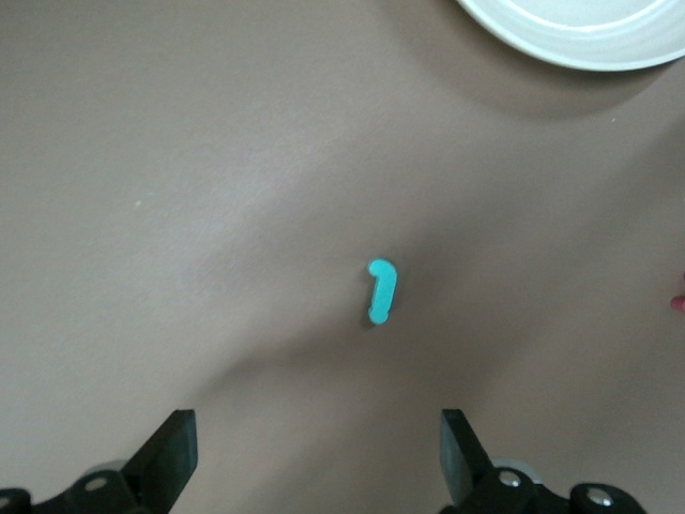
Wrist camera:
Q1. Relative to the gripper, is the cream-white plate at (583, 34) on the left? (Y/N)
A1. N

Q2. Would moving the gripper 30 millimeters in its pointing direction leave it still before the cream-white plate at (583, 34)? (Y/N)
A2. Y

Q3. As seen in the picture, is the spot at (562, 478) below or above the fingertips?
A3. below

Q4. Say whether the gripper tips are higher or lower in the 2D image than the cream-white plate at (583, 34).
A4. lower

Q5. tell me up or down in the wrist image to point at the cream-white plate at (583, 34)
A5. up

